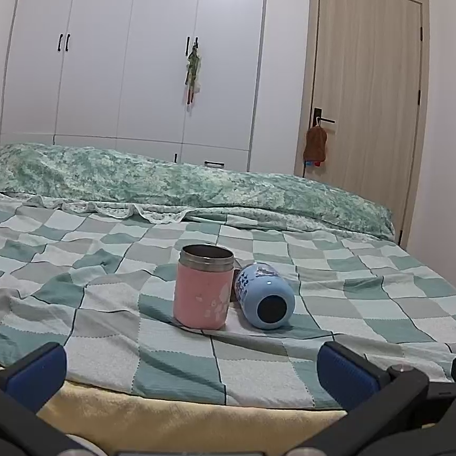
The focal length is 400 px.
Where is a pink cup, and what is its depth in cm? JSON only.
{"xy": [204, 268], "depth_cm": 52.9}
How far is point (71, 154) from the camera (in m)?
1.471
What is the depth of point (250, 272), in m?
0.626
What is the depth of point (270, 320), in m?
0.573
